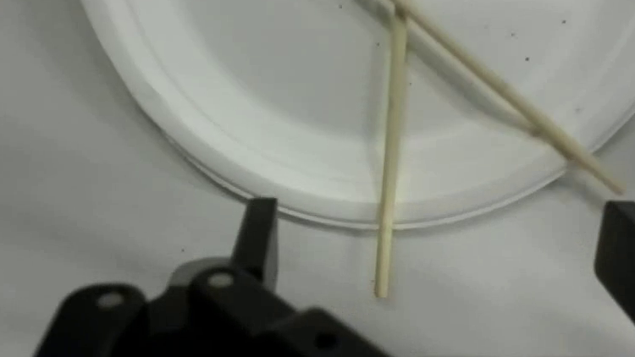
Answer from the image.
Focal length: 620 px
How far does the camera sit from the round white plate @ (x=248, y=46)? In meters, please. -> It's roughly 0.249 meters from the lens.
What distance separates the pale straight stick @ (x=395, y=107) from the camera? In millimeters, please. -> Around 246 millimeters.
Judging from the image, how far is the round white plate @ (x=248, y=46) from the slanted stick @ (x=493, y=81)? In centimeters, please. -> The distance is about 9.7 centimeters.
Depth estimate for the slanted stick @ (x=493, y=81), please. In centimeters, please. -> I'd estimate 23.7 centimeters.
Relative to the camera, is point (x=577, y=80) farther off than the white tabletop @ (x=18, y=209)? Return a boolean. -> False
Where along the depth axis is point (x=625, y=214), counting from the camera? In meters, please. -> The depth is 0.149 meters.
